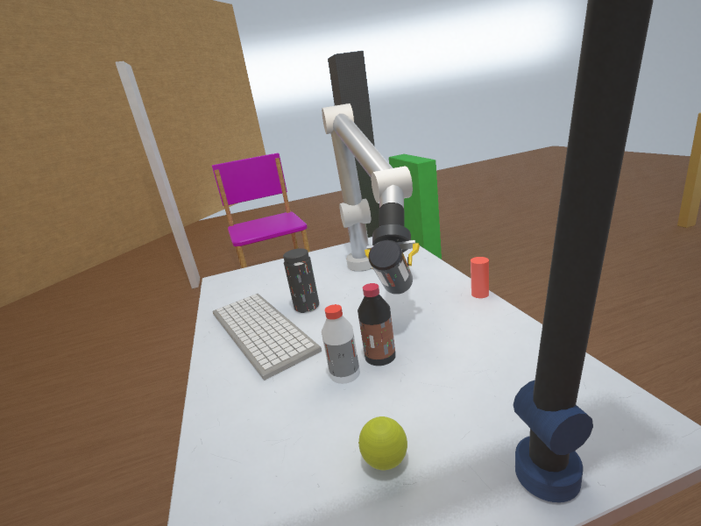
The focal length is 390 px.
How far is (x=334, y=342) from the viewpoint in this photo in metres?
0.67

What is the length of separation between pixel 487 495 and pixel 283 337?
0.50 metres

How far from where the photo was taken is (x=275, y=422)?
640 mm

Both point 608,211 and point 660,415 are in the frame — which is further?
point 660,415

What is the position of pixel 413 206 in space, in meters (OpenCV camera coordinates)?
(0.387, -0.349, 2.390)

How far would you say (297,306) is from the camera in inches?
37.71

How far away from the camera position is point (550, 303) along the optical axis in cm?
39.2

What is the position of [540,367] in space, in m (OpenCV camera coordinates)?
(0.207, 0.114, 0.423)

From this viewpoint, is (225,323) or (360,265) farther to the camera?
(360,265)

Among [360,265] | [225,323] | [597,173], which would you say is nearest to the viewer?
[597,173]

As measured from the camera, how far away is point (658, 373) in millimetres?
1436

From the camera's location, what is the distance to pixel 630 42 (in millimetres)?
291

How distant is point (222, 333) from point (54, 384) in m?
1.62

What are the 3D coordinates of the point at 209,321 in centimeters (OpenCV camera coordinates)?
(-36.3, 15.1, 99.9)

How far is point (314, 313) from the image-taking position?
958 millimetres

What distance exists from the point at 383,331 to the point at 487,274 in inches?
12.92

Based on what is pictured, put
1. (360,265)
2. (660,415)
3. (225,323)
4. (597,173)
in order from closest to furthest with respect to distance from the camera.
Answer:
(597,173)
(660,415)
(225,323)
(360,265)

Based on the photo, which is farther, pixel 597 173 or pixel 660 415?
pixel 660 415

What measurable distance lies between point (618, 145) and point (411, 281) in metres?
0.52

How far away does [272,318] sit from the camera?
929 millimetres

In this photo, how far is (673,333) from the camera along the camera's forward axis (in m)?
1.62

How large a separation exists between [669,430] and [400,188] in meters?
0.60

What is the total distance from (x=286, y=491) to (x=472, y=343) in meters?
0.43
